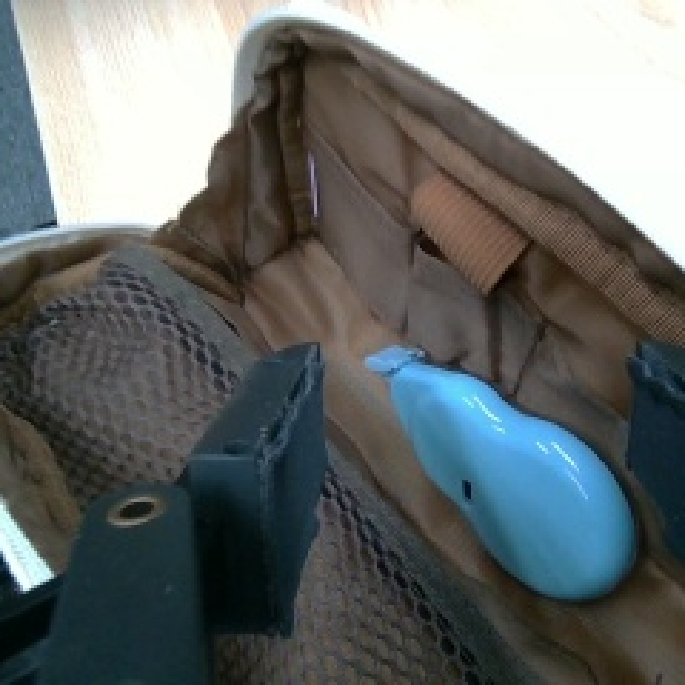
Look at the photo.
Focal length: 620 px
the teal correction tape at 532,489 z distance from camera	15cm
